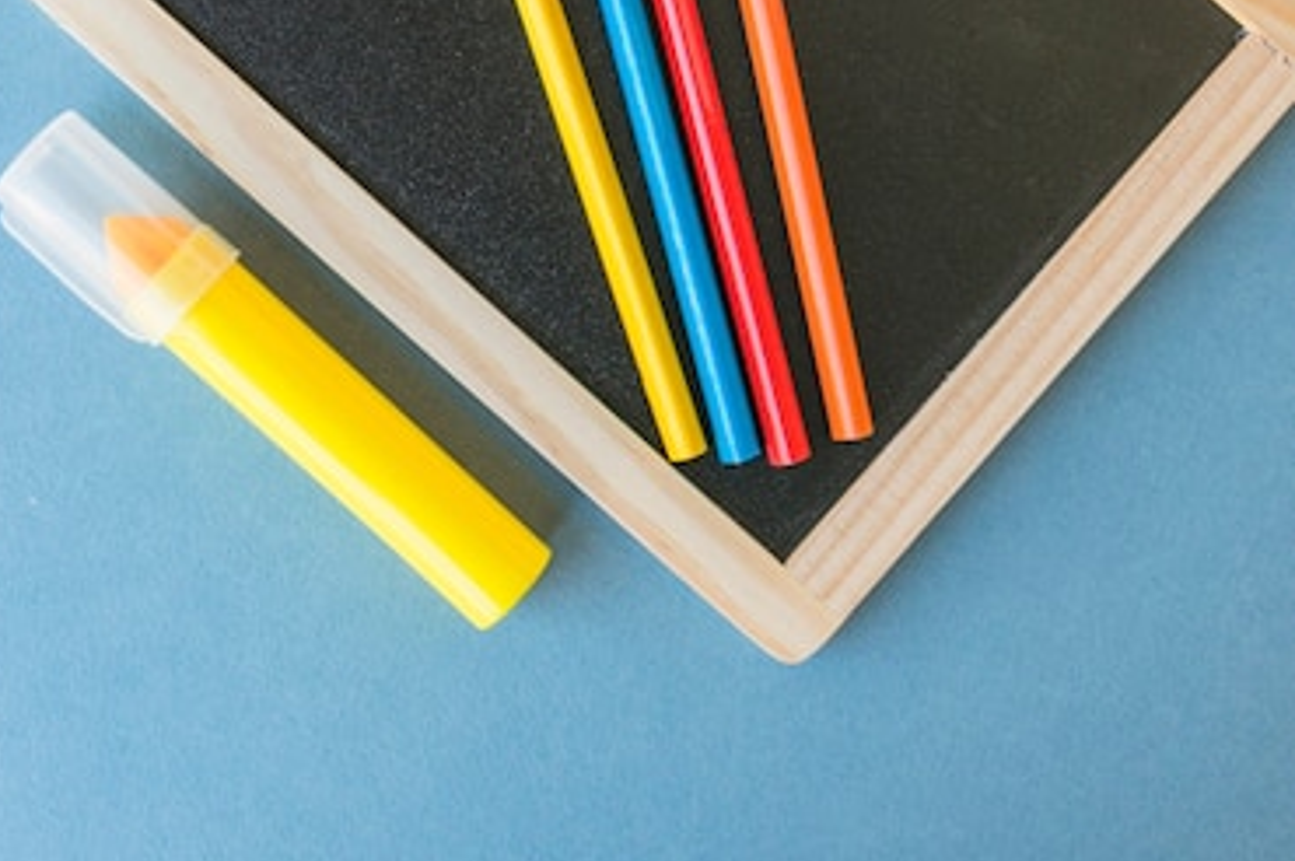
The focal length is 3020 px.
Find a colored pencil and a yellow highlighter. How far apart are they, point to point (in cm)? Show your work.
Colored pencil: at (628, 12), depth ≈ 55.0 cm
Yellow highlighter: at (260, 358), depth ≈ 55.3 cm
Offset in the image plane ≈ 9.2 cm
Depth offset = 55.3 - 55.0 = 0.3 cm
Distance = sqrt(offset in the image plane^2 + depth offset^2) = sqrt(9.2^2 + 0.3^2) = 9.2 cm
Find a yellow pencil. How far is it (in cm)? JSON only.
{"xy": [544, 19], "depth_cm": 55.0}
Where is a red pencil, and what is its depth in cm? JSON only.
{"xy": [677, 19], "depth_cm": 55.1}
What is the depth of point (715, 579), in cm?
55.6
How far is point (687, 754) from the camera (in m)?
0.572
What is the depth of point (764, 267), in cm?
55.7
